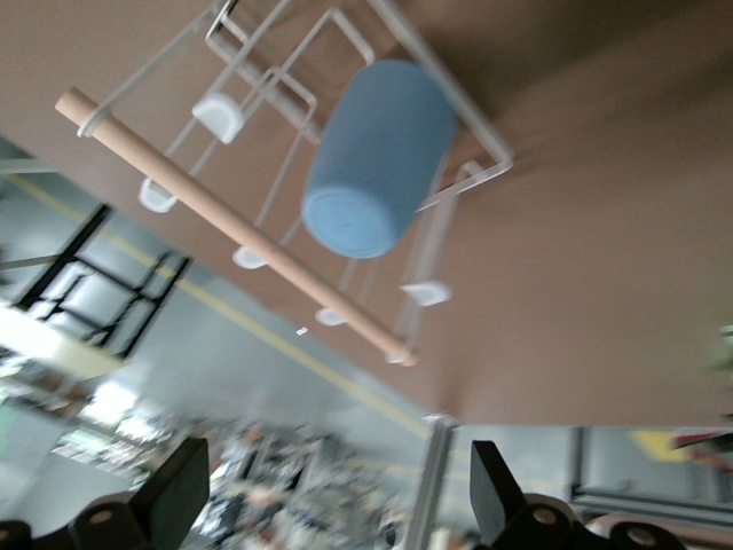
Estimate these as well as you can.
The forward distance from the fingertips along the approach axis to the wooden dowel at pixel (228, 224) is 3.6 inches.
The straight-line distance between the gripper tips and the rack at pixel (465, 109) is 10.5 inches.
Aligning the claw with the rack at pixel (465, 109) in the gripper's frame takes 3.2 inches to the right and 6.9 inches up.
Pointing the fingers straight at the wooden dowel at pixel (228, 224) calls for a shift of 2.7 inches to the left and 3.4 inches up.
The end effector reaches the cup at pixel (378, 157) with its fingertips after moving 0.6 inches to the right, 4.8 inches up and 3.4 inches forward.
